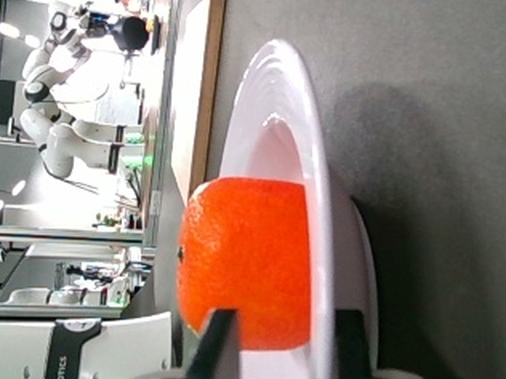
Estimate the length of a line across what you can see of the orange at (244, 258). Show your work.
Actual size ≈ 5.6 cm
Endpoints: (244, 178), (244, 349)
Size in the image = 349 - 178 = 171 px
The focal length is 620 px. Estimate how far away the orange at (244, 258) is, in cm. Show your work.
Depth = focal length * actual size / size in the image = 620 * 5.6 / 171 = 20.3 cm
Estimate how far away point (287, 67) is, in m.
0.212
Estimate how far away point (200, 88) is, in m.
0.672
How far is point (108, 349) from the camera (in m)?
0.731
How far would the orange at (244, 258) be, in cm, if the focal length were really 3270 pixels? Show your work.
Depth = focal length * actual size / size in the image = 3270 * 5.6 / 171 = 107.1 cm
